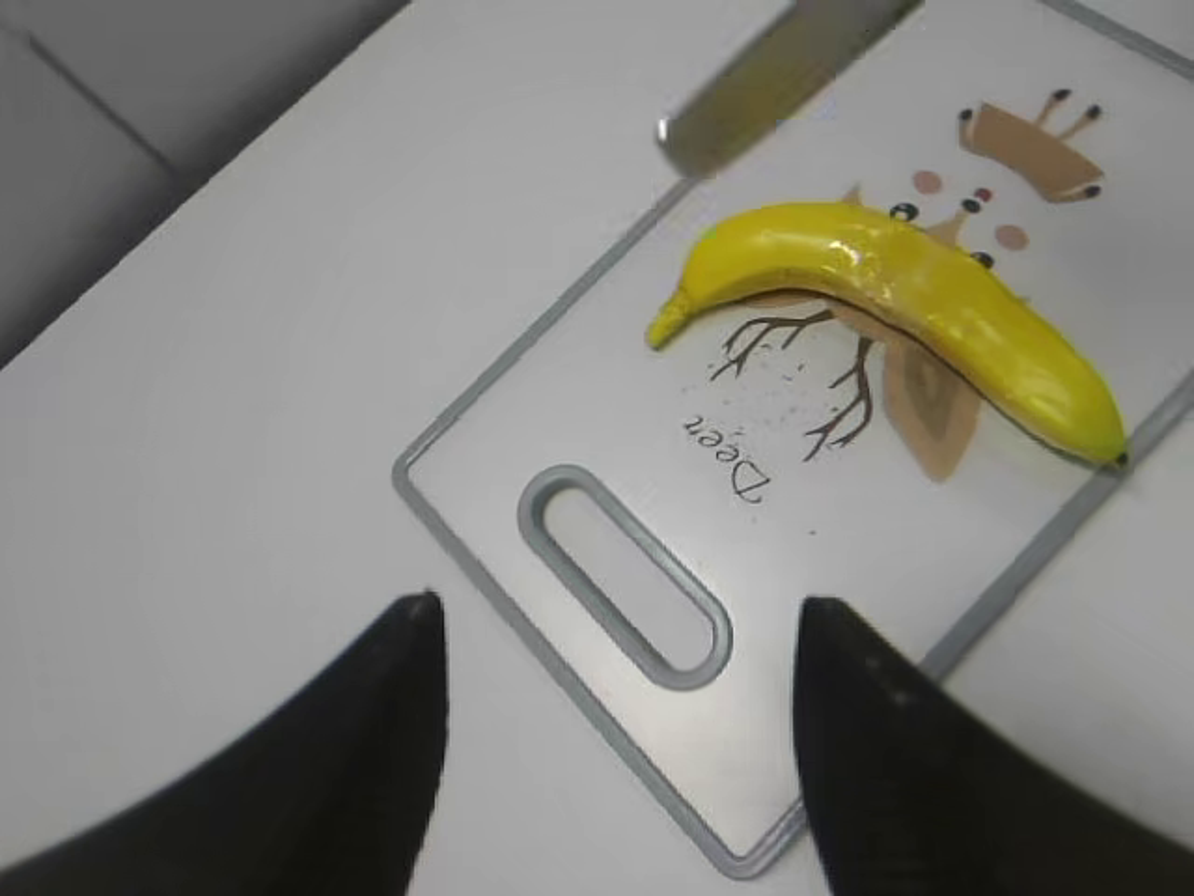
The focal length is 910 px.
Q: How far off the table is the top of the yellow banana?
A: 37mm
